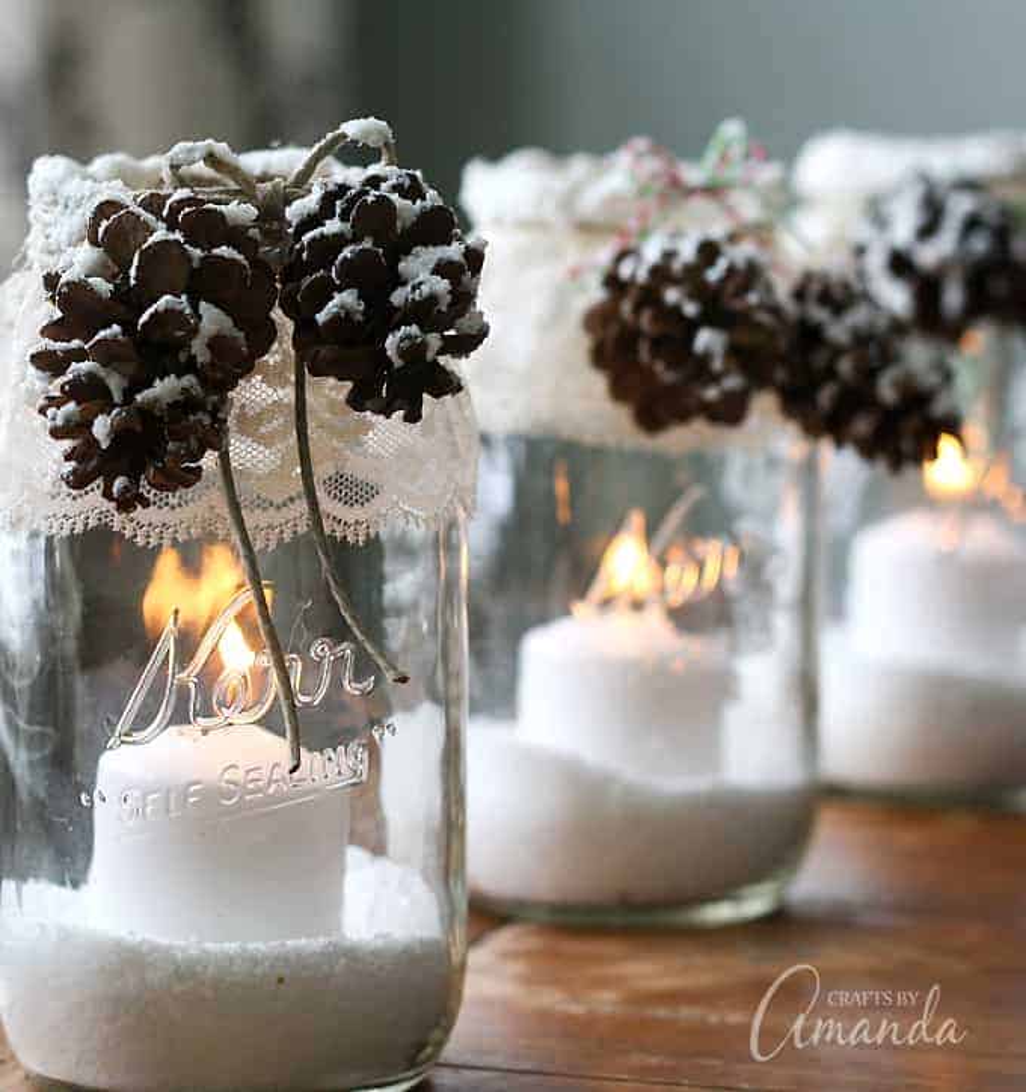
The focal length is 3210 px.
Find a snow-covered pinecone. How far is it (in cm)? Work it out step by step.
Position in the image: (151, 338)
Endpoints: (106, 495), (196, 193)
Size in the image = sqrt((196 - 106)**2 + (495 - 193)**2) = 315 px
Real size ~ 6.0 cm
Distance from the camera = focal length * real size / size in the image = 3210 * 6.0 / 315 = 61.1 cm
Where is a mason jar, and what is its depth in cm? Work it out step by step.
Position in the image: (640, 680)
Endpoints: (631, 920), (649, 454)
Size in the image = sqrt((649 - 631)**2 + (920 - 454)**2) = 466 px
Real size ~ 11.9 cm
Distance from the camera = focal length * real size / size in the image = 3210 * 11.9 / 466 = 82.0 cm
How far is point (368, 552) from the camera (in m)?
0.67
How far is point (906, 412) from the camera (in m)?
0.87
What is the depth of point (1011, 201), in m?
0.98
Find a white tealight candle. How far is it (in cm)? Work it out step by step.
Position in the image: (218, 837)
Endpoints: (94, 834), (344, 843)
Size in the image = sqrt((344 - 94)**2 + (843 - 834)**2) = 250 px
Real size ~ 5.1 cm
Distance from the camera = focal length * real size / size in the image = 3210 * 5.1 / 250 = 65.5 cm
